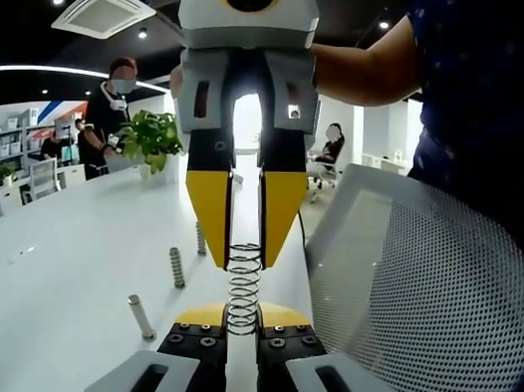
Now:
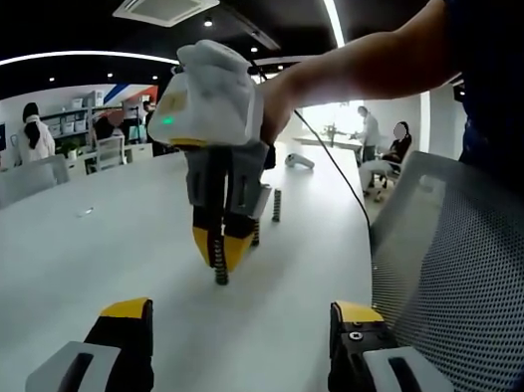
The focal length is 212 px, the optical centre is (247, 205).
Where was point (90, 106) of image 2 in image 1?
[24, 126]
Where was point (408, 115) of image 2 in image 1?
[341, 116]
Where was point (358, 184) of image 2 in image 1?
hidden
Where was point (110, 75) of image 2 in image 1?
[44, 91]
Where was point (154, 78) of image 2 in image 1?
[87, 93]
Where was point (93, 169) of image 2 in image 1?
[28, 197]
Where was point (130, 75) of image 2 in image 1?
[63, 91]
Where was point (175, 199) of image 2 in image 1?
[101, 233]
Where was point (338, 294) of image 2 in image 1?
hidden
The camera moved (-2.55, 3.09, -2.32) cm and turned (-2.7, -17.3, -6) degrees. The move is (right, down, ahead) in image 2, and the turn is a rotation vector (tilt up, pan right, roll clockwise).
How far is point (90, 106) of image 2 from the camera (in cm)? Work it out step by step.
Match in image 1: (24, 126)
Lens distortion: too large to triangulate
Depth ≈ 361.5 cm
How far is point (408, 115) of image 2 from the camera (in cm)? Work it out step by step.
Match in image 1: (341, 116)
Lens distortion: too large to triangulate
Depth ≈ 349.3 cm
